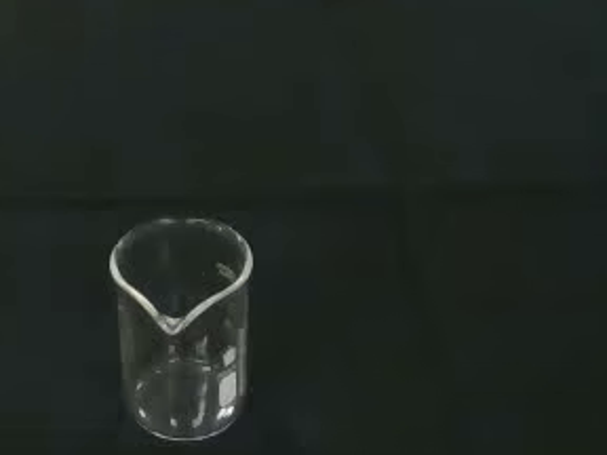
Query: Which is farther away in this picture, the point at (323, 224) or the point at (83, 11)? Tell me briefly.
Result: The point at (83, 11) is deeper.
Query: Estimate the distance from the camera to the point at (253, 363). Tell me briefly.
Result: The point at (253, 363) sits about 68.9 cm away.
Query: camera to the point at (194, 38) longer than camera to the point at (536, 437)?
Result: Yes
Query: What margin of depth does the point at (243, 78) have over the point at (340, 295)? Tell me briefly.
Result: It's 16.3 cm deeper.
Query: how far away is the point at (83, 11) from the point at (340, 295)
Tell me briefly.
Result: About 35.2 cm, straight-line.
Query: What's the straight distance from the point at (194, 38) over to the point at (243, 78)? Tell me briefly.
Result: 6.1 cm or so.
